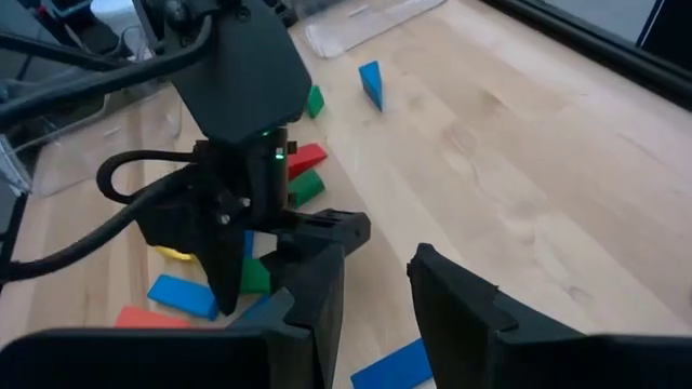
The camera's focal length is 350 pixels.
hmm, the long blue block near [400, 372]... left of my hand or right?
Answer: That's right.
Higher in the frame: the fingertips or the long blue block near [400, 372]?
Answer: The fingertips are higher in the frame.
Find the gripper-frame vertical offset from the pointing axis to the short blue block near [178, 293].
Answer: It's 6 in down.
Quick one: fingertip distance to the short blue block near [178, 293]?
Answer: The gap is 11 in.
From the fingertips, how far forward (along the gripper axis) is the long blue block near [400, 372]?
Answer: 3 in.
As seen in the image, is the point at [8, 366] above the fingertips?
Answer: No.
